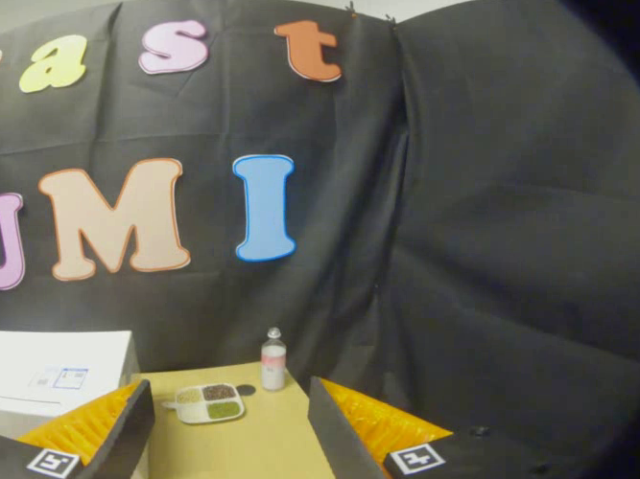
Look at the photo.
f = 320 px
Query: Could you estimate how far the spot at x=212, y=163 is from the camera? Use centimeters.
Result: Approx. 72.4 centimeters
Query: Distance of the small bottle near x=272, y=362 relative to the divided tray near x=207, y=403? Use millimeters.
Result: Approx. 198 millimeters
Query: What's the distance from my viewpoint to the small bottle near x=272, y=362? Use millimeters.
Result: Approx. 685 millimeters
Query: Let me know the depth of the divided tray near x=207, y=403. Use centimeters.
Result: Approx. 59.5 centimeters
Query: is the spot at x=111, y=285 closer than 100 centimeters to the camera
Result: Yes
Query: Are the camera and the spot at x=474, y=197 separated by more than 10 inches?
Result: Yes
